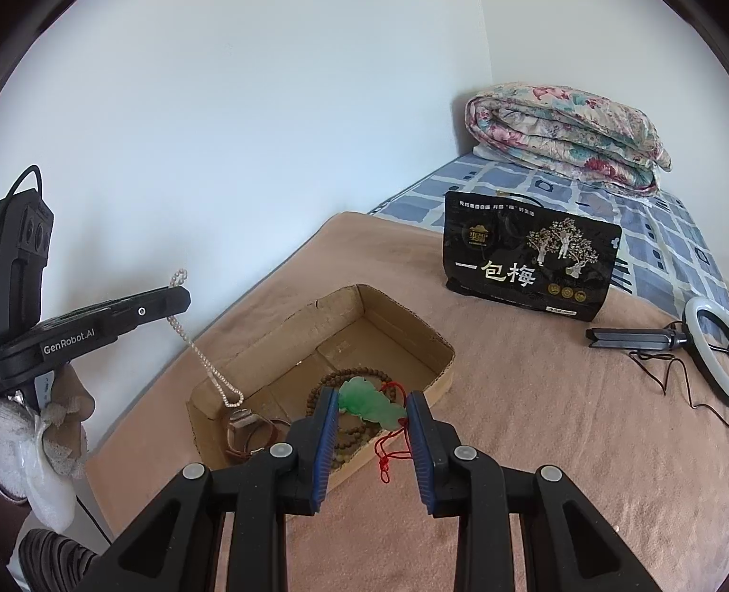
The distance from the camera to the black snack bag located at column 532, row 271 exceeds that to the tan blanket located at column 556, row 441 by four inches.
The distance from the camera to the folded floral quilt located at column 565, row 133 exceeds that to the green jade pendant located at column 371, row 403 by twenty-two inches.
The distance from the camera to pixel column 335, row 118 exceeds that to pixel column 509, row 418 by ten inches.
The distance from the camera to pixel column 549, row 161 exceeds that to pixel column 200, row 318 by twelve inches.
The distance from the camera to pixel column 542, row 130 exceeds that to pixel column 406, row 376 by fifteen inches.
